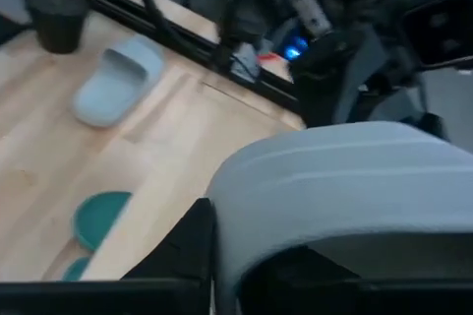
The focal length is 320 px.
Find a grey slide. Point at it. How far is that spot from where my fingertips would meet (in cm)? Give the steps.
Where the fingertips would meet: at (226, 210), depth ~ 10.9 cm
Grey slide: at (124, 79), depth ~ 60.3 cm
Ahead = object depth - fingertip depth = 60.3 - 10.9 = 49.4 cm
Right of the fingertips ~ -14.4 cm
Down from the fingertips ~ -16.3 cm
Straight-line distance = sqrt(ahead**2 + right**2 + down**2) = sqrt(49.4**2 + (-14.4)**2 + (-16.3)**2) = 54.0 cm
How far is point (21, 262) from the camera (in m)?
0.40
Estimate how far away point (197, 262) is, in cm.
6.3
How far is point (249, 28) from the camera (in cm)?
62.3
